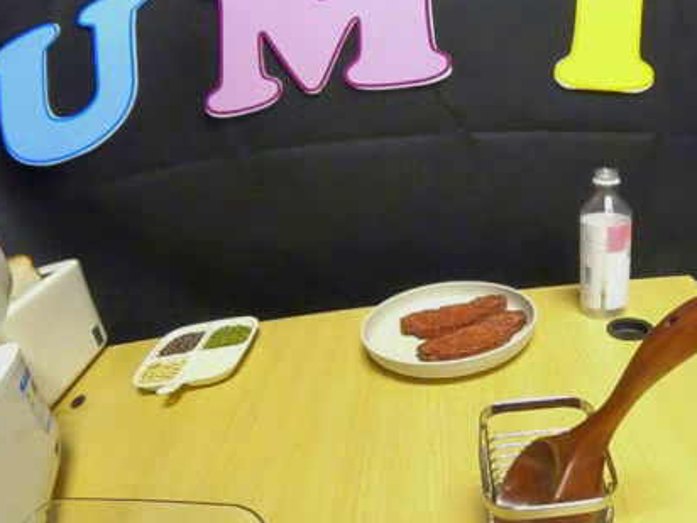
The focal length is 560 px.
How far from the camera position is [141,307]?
890mm

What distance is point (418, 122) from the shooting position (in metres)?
0.775

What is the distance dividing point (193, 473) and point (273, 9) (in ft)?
2.243

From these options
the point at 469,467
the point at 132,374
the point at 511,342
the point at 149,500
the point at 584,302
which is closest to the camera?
the point at 469,467

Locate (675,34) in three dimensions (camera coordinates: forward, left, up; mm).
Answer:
(691, -462, 450)

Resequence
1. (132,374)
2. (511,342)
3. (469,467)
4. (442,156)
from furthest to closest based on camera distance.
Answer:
(442,156) > (132,374) > (511,342) > (469,467)

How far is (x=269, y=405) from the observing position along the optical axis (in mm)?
553

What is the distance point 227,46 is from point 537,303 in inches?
24.60

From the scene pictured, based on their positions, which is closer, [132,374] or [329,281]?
[132,374]

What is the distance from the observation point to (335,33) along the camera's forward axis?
737 mm

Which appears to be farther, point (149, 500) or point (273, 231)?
point (273, 231)

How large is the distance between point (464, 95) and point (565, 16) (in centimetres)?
21.2

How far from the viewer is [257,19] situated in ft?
2.403

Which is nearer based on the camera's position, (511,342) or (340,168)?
(511,342)

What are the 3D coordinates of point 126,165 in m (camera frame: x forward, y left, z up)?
(0.809, 0.368, 0.187)

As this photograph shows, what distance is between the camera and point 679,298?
1.997 ft

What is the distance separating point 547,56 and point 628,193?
28.7 cm

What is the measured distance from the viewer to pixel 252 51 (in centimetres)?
75.0

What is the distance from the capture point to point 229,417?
54.5 cm

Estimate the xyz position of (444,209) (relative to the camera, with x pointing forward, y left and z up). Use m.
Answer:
(0.812, -0.140, 0.091)

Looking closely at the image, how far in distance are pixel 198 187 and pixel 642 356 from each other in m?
0.721

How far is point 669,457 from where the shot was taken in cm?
34.0

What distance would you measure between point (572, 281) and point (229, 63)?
683 millimetres
